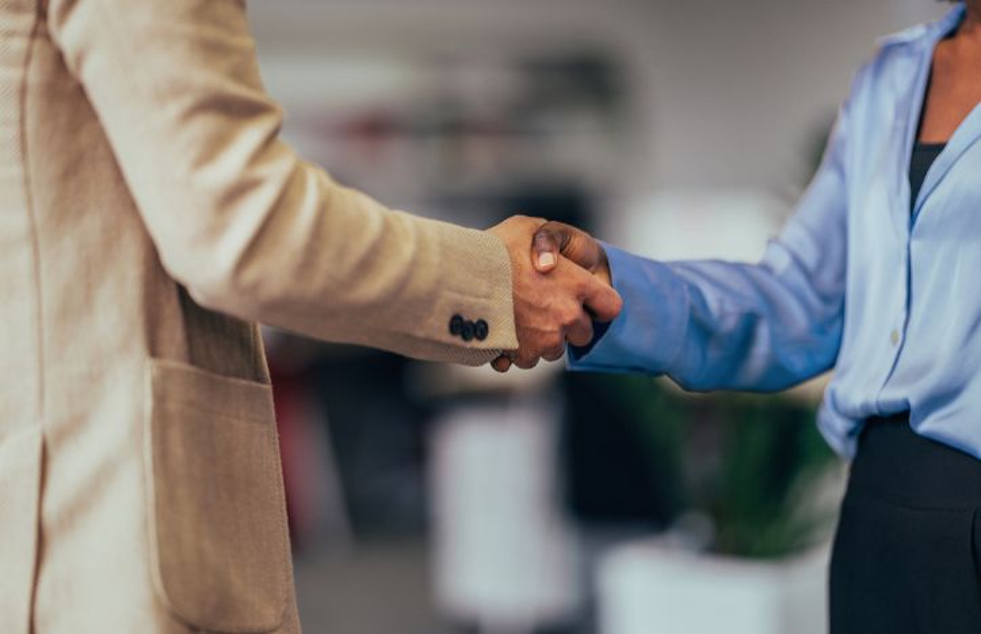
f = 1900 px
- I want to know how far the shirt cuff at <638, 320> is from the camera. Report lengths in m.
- ~1.68m
